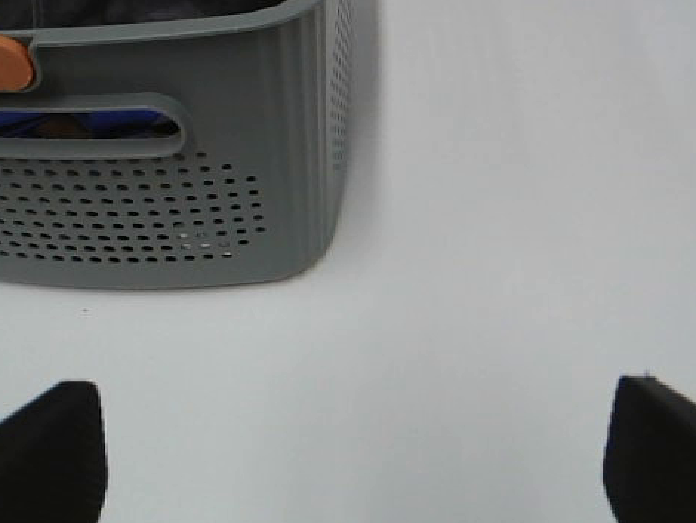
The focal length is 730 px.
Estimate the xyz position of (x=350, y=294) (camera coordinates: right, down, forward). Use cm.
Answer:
(0.1, 1.9, 43.1)

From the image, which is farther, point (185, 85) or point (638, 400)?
point (185, 85)

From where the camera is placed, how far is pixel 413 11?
1.968 ft

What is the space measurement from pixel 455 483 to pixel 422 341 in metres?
0.081

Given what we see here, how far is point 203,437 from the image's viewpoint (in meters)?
0.379

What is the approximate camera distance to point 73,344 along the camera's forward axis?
0.414 meters

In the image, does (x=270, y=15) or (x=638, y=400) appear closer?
(x=638, y=400)

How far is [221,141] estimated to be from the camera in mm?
331

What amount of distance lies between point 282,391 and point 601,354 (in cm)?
17.6

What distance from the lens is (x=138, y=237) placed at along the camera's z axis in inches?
15.23

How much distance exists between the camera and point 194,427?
38.3 centimetres

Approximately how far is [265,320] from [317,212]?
0.070 metres

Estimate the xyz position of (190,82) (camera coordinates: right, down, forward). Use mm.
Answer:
(-65, -74, 300)

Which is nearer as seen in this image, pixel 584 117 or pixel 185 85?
pixel 185 85

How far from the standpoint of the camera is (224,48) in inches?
11.26

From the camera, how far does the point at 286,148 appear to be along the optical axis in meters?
0.344

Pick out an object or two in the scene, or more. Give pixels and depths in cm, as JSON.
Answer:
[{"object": "basket", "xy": [123, 212], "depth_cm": 36.9}]

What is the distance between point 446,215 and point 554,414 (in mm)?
144
